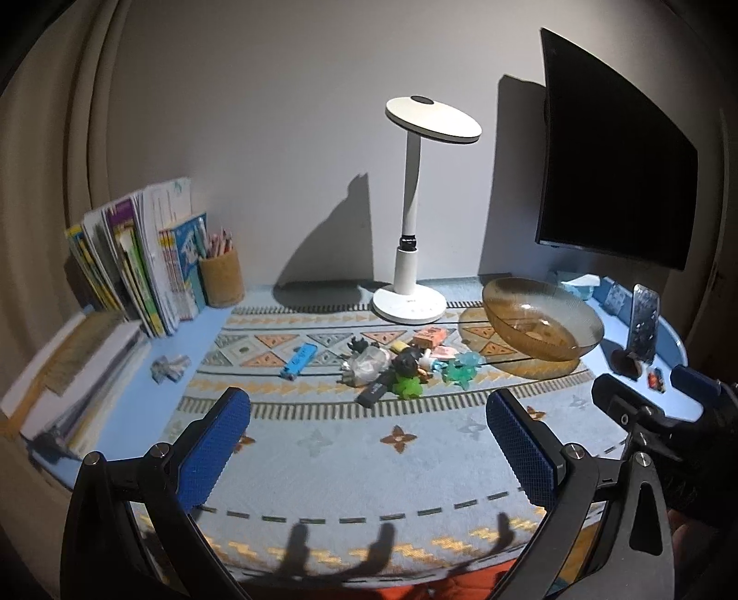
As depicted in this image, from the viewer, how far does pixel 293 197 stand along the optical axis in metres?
0.57

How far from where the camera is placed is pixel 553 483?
0.180ft

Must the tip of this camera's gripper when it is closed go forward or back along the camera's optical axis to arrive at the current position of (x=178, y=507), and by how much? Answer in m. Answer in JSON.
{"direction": "back", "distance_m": 0.086}

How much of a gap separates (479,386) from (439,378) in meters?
0.07

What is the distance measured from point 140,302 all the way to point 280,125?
459 millimetres

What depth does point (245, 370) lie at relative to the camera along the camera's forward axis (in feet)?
1.37

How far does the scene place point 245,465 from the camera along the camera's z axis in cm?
27.2

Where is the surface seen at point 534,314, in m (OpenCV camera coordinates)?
(0.384, 0.013, 0.566)

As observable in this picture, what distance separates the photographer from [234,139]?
49.0 cm

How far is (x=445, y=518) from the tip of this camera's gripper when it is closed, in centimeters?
21.7

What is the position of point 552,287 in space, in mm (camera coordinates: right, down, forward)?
(429, -48, 549)

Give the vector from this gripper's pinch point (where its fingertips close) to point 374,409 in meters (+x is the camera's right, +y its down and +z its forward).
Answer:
(0.011, 0.099, 0.230)

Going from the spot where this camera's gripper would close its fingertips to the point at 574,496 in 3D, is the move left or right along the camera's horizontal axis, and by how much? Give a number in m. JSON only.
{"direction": "right", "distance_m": 0.052}

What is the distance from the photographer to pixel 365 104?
47.8 cm

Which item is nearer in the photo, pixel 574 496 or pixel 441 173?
pixel 574 496

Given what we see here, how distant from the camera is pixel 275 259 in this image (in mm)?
638

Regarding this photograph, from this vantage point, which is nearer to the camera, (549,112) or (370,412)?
(370,412)

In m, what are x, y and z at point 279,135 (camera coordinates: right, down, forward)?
(-0.182, -0.364, 0.500)

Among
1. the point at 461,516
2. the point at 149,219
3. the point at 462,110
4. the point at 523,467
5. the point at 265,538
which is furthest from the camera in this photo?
the point at 462,110

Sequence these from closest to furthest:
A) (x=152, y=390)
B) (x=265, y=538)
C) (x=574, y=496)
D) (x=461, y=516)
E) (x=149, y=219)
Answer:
(x=574, y=496) < (x=265, y=538) < (x=461, y=516) < (x=152, y=390) < (x=149, y=219)

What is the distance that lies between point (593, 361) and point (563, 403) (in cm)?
17.0

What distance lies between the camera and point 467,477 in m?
0.27

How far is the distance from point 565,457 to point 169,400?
0.47 meters

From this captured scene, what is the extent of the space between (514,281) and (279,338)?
506 millimetres

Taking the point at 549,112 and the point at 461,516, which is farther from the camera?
the point at 549,112

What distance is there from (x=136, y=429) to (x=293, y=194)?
1.768 feet

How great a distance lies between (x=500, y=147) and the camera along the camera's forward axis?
0.53 meters
